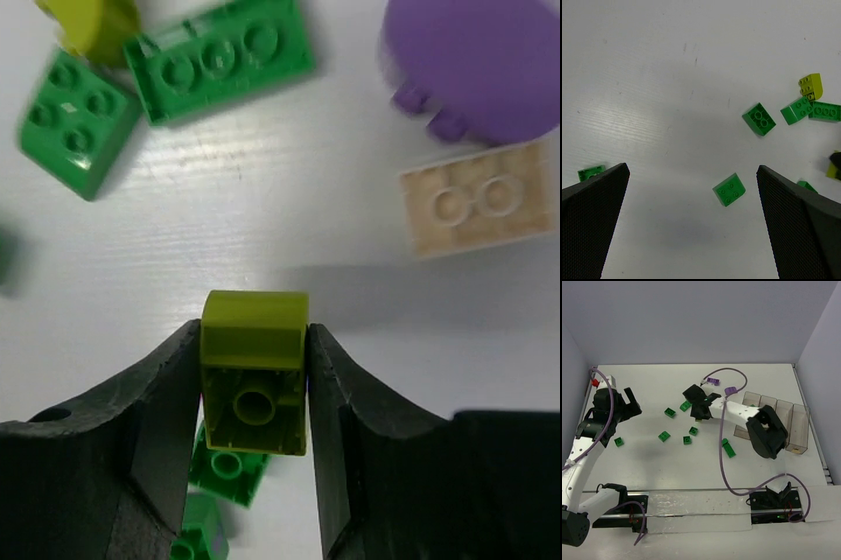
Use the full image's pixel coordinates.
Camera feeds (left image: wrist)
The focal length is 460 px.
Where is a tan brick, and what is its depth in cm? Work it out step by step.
Location: (478, 198)
Edges: (408, 216), (550, 185)
Size in pixels = √((550 - 408)² + (216 - 185)²) = 145 px
True size ≈ 5.0 cm
Depth = focal length · true size / size in pixels = 460 · 5.0 / 145 = 15.9 cm
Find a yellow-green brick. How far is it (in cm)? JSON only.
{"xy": [255, 397], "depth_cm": 14.3}
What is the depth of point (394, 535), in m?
0.05
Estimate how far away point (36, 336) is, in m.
0.22
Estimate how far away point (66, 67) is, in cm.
17.3
